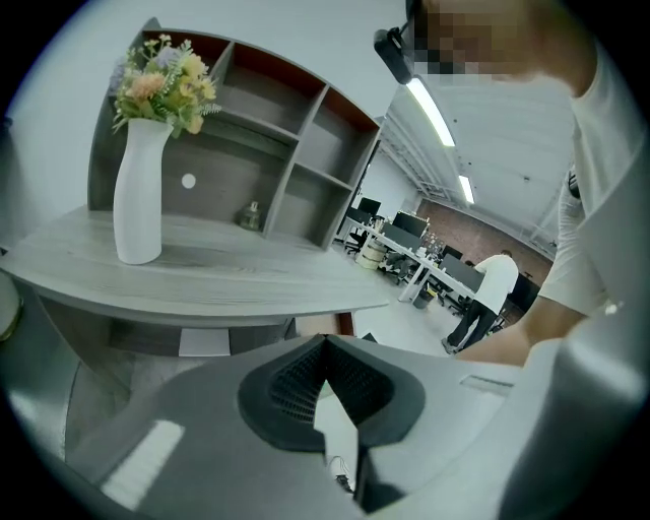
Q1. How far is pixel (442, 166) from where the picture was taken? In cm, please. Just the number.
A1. 256.7

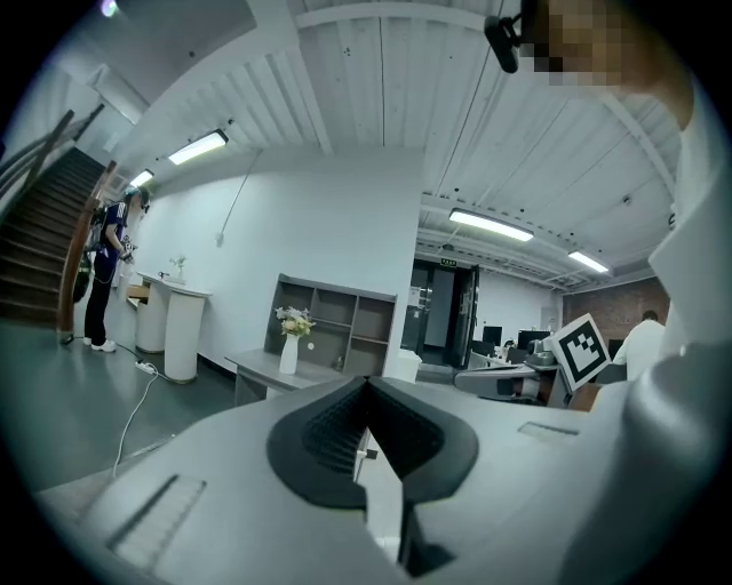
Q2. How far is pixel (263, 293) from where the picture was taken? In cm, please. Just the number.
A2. 132.6

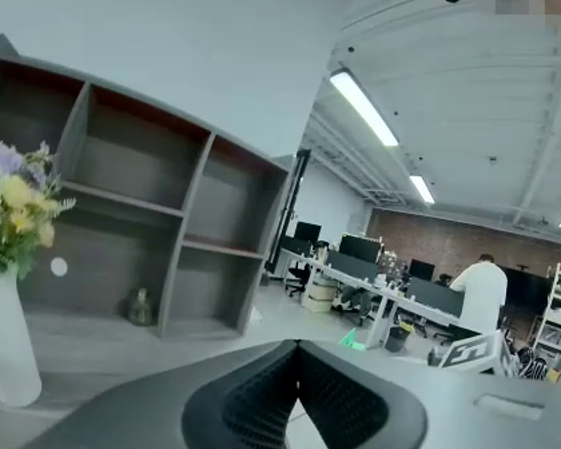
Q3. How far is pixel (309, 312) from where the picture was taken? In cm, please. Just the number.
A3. 285.6

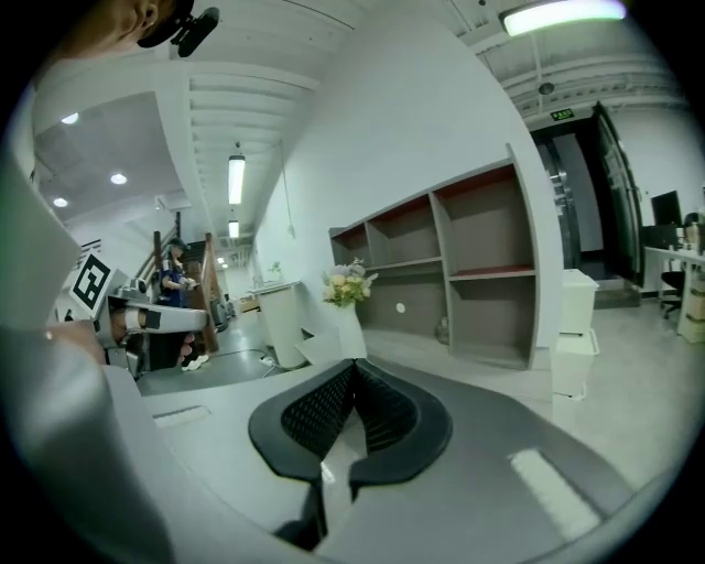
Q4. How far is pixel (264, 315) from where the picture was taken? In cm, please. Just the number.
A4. 132.1

